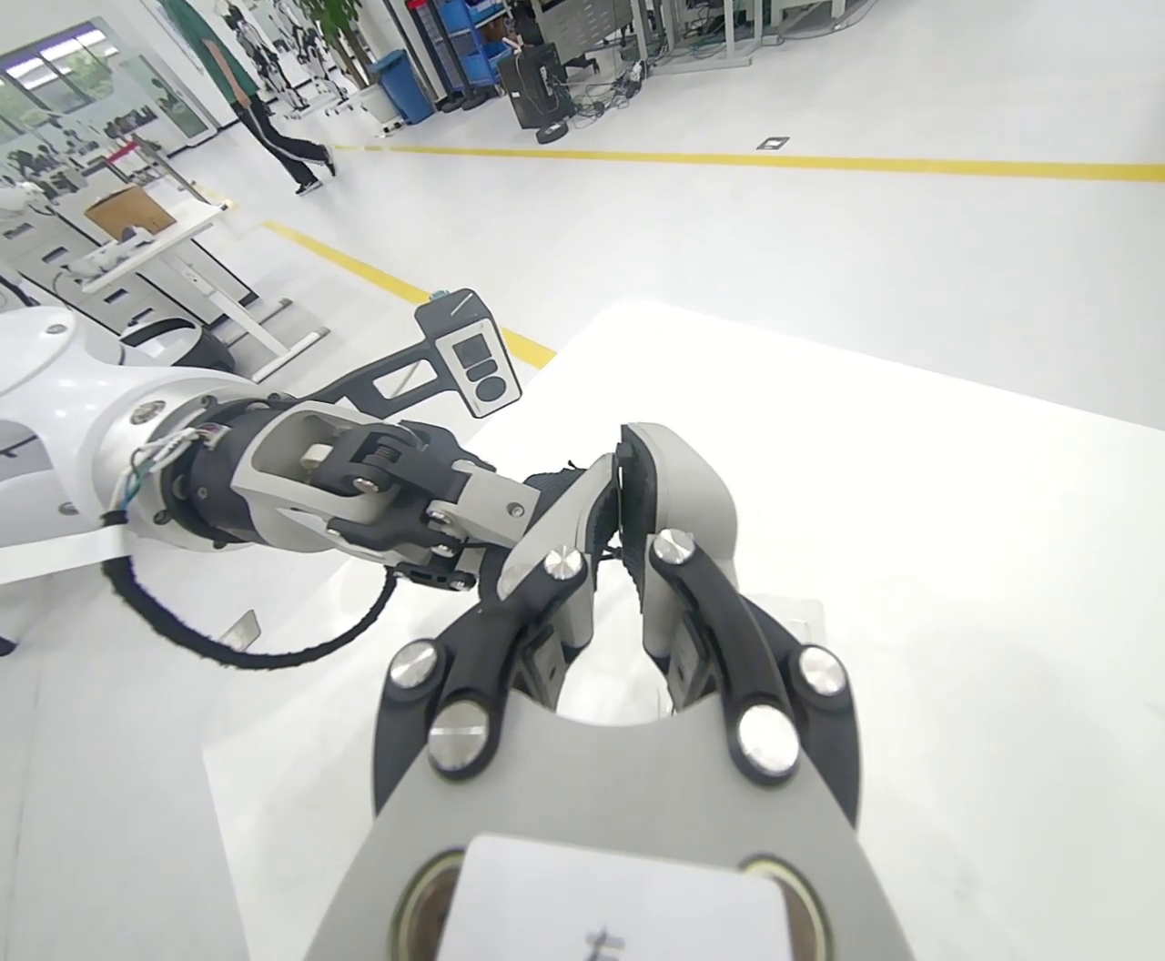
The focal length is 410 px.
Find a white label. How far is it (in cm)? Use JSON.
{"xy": [528, 899], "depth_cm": 4.4}
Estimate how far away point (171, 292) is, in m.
2.444
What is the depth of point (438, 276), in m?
2.368
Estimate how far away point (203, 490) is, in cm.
15.3
